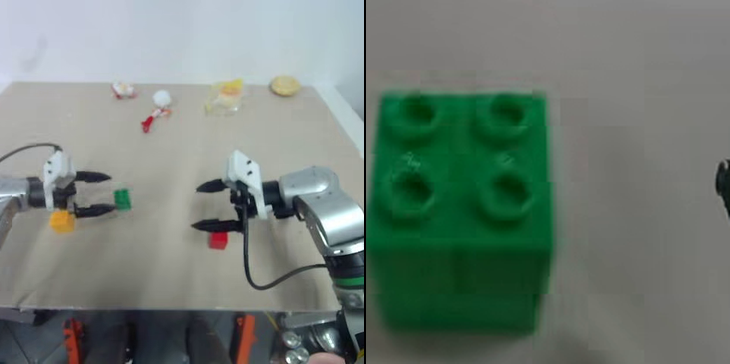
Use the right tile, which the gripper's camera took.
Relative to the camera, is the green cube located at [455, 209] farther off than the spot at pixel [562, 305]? Nope
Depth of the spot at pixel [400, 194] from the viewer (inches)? Maybe 4.6in.
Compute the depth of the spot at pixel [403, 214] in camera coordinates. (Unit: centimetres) 11.4cm from the camera.
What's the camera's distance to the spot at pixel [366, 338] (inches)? 5.3in.
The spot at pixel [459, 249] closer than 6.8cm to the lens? Nope
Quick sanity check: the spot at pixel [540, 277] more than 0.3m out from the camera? Nope
